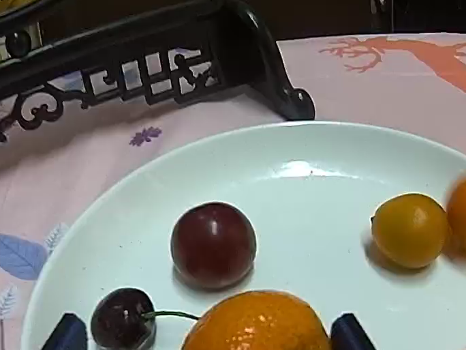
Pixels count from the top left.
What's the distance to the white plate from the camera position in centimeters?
24.3
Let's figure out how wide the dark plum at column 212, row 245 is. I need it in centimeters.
3.9
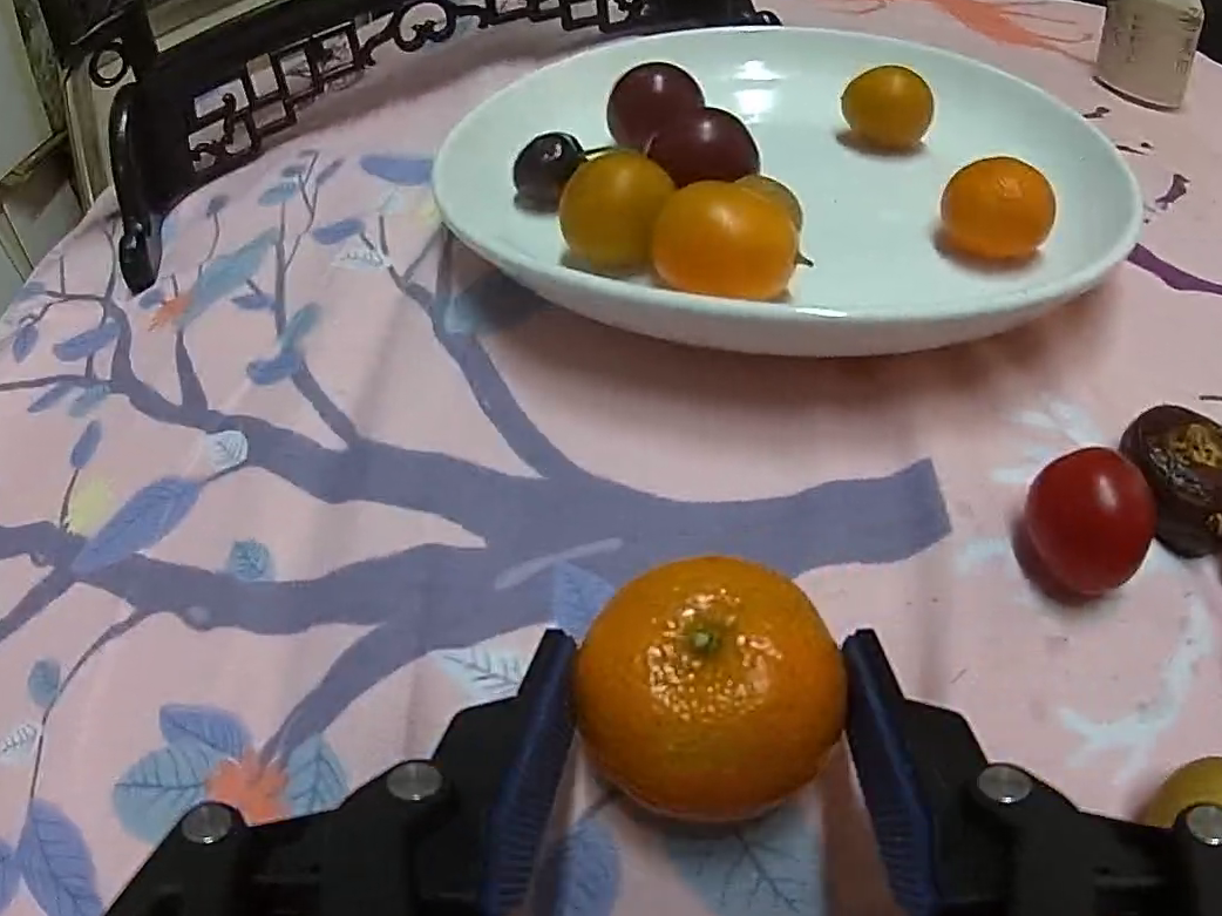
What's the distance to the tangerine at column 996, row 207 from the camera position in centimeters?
20.0
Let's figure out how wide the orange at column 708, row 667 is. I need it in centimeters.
4.2
